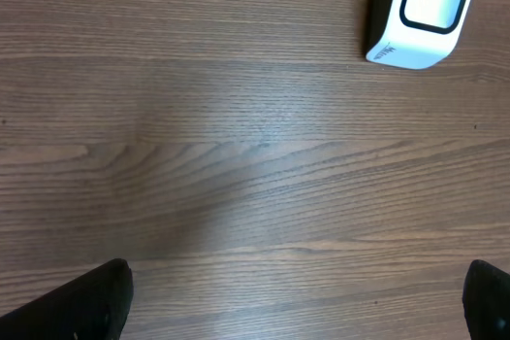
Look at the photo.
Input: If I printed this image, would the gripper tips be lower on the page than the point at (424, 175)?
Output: Yes
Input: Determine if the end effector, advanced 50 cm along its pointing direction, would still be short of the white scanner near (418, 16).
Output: No
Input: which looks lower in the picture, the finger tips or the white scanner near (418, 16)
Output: The finger tips
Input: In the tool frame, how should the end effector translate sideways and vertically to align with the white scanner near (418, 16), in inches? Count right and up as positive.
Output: 5.1, 2.7
